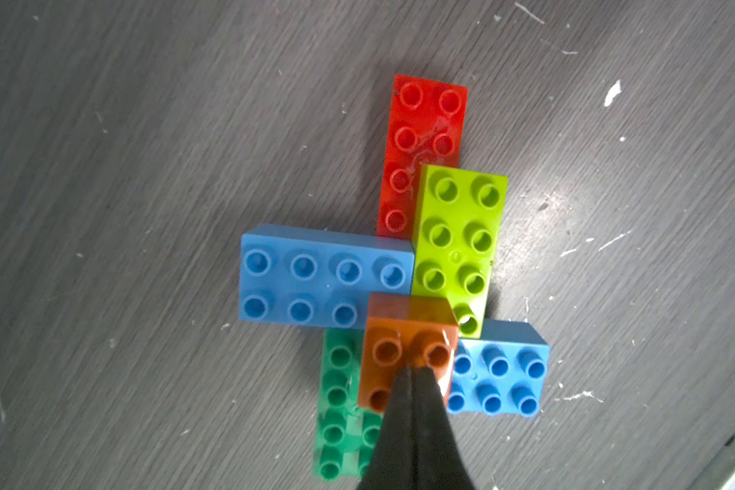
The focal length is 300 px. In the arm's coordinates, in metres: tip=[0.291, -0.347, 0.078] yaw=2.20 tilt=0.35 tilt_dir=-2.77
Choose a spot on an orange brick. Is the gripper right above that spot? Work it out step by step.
Orange brick: at (407, 320)
Going straight down, the gripper lands at: (398, 305)
Error right in the image ≈ 0.000 m
Error up in the image ≈ 0.020 m (measured in the arm's xy plane; from this camera angle, the point appears below the landing spot)
Image right, in the arm's axes = (cos(yaw), sin(yaw)) = (cos(2.20), sin(2.20)) = (-0.589, 0.808)
Image up, in the arm's axes = (-sin(yaw), cos(yaw)) = (-0.808, -0.589)
Move = error right × image right + error up × image up = 0.000 × (-0.589, 0.808) + 0.020 × (-0.808, -0.589) = (-0.016, -0.012) m
Target = tip + move = (0.291, -0.347) + (-0.016, -0.012) = (0.275, -0.359) m
Distance to move = √((-0.016)² + (-0.012)²) = 0.02000 m
Lined up (within 0.02 m)? 0.02000 ≥ 0.02, so no
